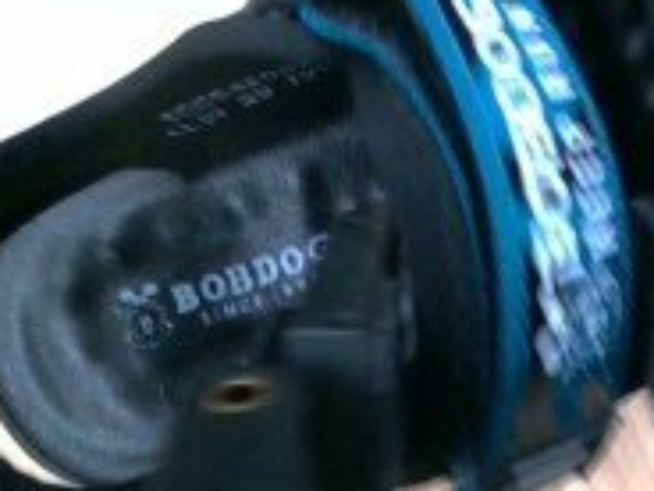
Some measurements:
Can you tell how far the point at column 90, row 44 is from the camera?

178 mm

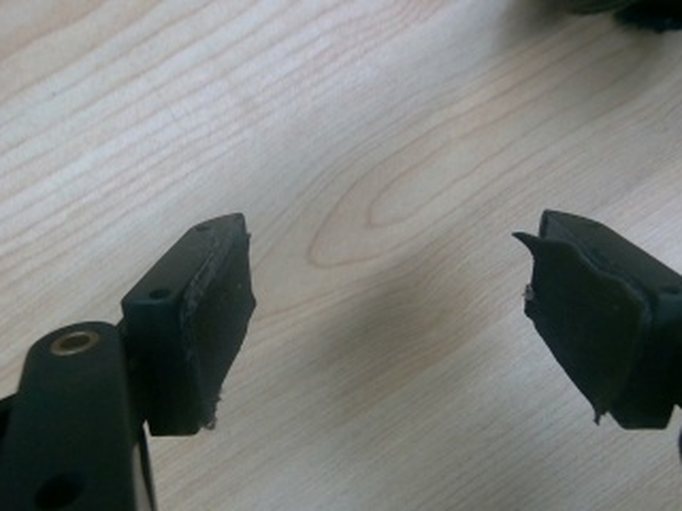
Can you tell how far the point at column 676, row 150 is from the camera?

138 mm

